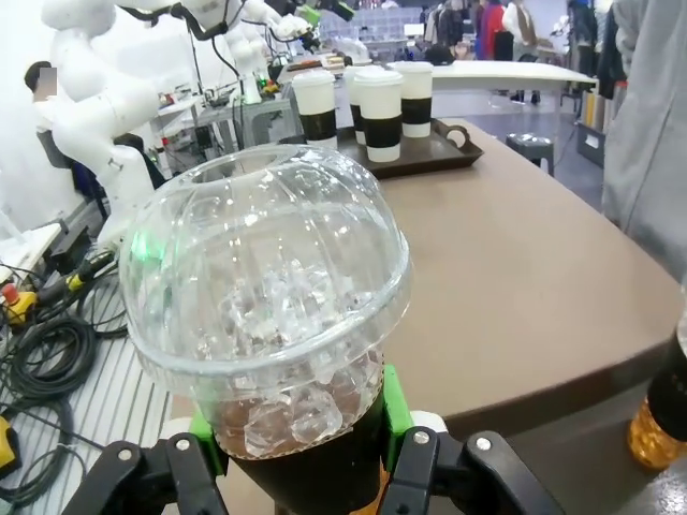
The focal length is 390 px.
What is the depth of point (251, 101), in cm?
219.2
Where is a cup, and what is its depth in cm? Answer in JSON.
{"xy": [313, 86], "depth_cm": 69.9}
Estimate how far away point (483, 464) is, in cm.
8.6
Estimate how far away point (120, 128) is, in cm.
66.6
